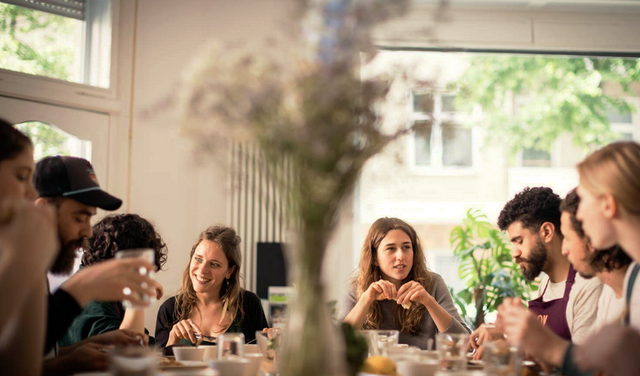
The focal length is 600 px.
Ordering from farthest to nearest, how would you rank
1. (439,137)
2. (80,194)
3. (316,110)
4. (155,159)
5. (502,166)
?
1. (502,166)
2. (155,159)
3. (80,194)
4. (439,137)
5. (316,110)

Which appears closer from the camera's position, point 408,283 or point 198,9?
point 408,283

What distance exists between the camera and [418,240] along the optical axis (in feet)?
11.1

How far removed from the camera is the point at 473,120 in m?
9.05

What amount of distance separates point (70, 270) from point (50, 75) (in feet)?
8.34

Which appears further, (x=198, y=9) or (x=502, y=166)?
(x=502, y=166)

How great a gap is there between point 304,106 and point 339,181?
16cm

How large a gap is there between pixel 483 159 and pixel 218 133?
28.8 feet

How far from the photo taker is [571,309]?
2.45m

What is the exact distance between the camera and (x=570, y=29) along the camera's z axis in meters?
5.18

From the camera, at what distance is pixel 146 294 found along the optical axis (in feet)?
4.97

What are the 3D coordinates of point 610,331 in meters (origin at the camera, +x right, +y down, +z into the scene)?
(0.64, 0.32, 1.32)

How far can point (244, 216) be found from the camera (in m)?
4.78

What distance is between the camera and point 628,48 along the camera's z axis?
17.1 ft

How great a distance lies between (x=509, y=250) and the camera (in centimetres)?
491

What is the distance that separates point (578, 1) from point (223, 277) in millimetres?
3882

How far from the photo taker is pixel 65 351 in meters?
1.93

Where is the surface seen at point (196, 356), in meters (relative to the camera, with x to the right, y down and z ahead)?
(-0.40, 0.54, 1.93)

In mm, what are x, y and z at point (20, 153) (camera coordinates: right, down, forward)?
(-763, -87, 1524)

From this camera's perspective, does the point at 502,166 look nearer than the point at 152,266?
No

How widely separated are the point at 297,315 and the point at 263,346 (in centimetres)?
76

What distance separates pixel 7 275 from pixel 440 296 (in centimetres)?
240

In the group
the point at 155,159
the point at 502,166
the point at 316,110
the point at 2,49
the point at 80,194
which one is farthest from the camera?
the point at 502,166
